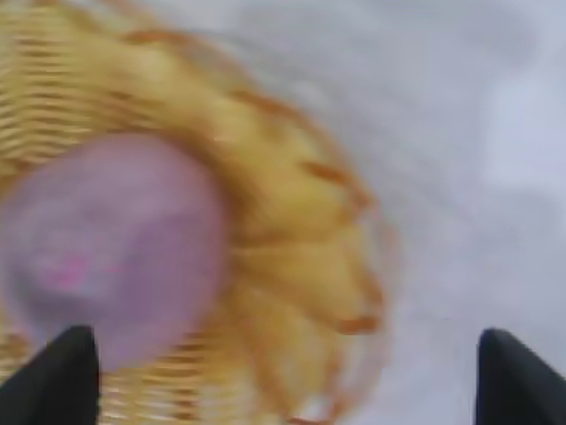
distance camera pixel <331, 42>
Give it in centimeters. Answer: 23 centimeters.
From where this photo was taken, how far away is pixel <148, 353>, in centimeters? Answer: 22 centimeters.
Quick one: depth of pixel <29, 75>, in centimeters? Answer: 23 centimeters.
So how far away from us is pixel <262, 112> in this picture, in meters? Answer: 0.20 meters.
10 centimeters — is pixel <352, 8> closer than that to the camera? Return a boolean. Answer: False
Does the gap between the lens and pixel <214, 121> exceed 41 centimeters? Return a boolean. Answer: False
